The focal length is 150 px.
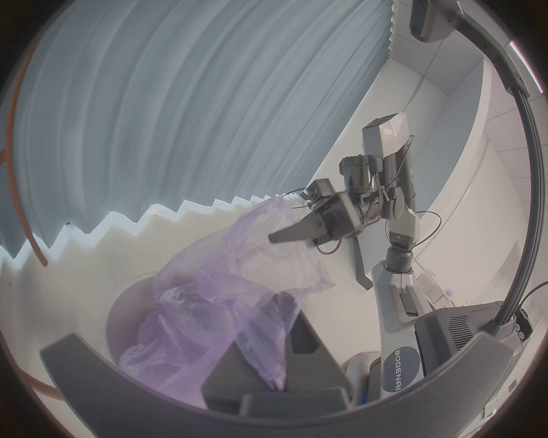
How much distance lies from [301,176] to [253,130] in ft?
3.735

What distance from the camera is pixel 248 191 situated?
3.562 ft

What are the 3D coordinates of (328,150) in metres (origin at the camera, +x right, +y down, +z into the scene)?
(0.752, -0.950, 1.855)

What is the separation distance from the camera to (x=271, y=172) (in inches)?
45.20

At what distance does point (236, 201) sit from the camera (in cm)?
109.7

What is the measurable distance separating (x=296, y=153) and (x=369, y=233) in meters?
1.272

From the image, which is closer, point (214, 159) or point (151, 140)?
point (151, 140)

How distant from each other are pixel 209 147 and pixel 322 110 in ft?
3.263

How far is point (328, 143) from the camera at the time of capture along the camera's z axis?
165.9cm

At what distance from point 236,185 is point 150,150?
1.841 ft

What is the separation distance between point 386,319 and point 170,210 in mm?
917

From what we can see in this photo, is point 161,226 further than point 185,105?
Yes

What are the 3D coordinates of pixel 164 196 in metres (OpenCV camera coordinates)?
(-0.518, -0.109, 0.599)

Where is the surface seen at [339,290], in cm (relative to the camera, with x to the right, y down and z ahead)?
(45.0, 48.6, 90.3)

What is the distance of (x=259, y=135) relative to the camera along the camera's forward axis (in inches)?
29.52

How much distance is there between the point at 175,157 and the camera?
1.682 ft

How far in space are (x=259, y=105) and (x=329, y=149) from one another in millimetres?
1565

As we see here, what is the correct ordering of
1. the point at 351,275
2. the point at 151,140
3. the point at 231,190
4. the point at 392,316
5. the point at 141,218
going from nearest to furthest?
the point at 392,316 → the point at 151,140 → the point at 141,218 → the point at 231,190 → the point at 351,275

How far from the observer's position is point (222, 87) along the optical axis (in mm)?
409

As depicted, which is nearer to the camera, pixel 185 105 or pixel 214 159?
pixel 185 105

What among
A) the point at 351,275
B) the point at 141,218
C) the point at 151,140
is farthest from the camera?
the point at 351,275

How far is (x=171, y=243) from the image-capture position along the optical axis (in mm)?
541

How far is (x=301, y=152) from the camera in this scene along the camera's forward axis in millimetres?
1276
